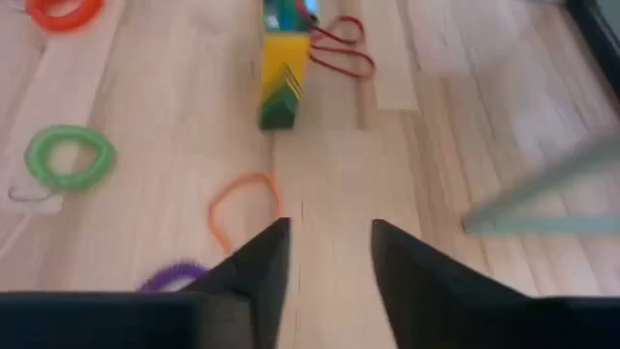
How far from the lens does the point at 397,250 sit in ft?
0.266

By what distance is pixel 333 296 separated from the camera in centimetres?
21.0

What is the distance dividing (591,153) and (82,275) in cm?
28.8

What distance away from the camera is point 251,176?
0.235 metres

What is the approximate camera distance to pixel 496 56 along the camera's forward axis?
34.6 cm

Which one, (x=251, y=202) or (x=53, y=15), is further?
(x=53, y=15)

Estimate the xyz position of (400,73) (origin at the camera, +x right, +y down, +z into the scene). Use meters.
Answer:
(0.092, -0.102, 0.308)

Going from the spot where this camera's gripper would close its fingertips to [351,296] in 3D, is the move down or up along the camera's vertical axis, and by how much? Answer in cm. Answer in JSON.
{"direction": "down", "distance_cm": 6.2}

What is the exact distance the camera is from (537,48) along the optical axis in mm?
365

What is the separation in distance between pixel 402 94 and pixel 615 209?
0.220 m

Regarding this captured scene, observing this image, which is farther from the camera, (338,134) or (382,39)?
(382,39)

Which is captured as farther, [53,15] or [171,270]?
[53,15]

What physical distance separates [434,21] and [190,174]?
313 mm

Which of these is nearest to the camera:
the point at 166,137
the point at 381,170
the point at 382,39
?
the point at 166,137

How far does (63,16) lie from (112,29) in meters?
0.037

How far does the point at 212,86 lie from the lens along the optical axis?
26.2cm

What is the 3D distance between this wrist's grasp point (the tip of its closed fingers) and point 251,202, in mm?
128

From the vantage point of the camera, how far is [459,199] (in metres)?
0.259

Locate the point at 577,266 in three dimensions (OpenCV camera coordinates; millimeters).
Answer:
(220, 72, 252)

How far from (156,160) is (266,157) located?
80mm

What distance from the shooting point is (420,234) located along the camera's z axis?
24.0cm

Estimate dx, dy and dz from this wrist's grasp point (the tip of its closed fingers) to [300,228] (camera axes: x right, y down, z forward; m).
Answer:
(-0.015, 0.018, 0.116)

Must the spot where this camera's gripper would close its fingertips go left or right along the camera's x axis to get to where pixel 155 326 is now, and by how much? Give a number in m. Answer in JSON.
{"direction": "left", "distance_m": 0.027}

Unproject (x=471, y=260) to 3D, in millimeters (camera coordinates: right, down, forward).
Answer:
(125, 64, 238)

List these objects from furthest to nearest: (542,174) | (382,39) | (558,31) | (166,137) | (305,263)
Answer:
(558,31) → (382,39) → (166,137) → (305,263) → (542,174)

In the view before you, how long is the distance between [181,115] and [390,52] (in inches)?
8.35

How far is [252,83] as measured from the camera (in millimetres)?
271
